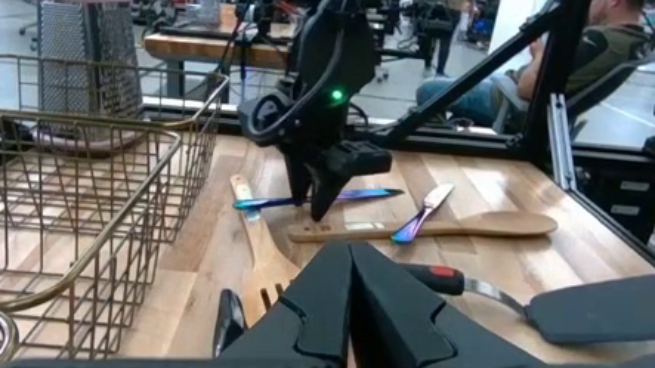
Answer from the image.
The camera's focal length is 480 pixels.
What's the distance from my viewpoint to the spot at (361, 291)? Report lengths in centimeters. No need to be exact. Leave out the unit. 9
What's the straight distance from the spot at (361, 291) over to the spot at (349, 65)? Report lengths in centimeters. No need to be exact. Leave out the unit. 34
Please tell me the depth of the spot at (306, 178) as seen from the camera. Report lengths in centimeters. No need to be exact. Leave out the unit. 50
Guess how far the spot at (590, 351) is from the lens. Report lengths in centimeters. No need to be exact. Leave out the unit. 37
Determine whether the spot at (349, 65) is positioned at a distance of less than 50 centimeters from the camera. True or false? True
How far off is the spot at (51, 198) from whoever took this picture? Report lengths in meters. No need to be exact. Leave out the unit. 0.51
